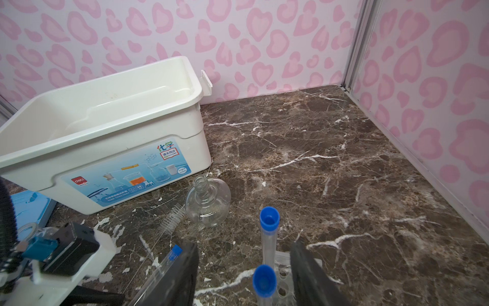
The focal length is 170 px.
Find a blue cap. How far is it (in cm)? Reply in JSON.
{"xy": [263, 275], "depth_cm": 11.1}
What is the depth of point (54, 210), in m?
0.371
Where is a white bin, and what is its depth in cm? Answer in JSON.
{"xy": [107, 137], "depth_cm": 25.3}
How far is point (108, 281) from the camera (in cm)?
26.6
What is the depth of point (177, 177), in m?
0.365
